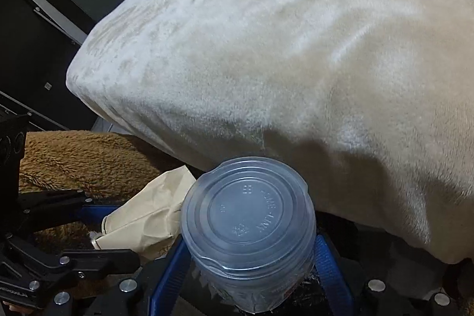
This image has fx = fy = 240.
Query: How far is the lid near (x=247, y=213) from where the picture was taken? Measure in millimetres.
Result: 97 millimetres
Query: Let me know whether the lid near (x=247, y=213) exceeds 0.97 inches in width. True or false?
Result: true
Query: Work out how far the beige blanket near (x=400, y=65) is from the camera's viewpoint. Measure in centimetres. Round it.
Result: 9 centimetres
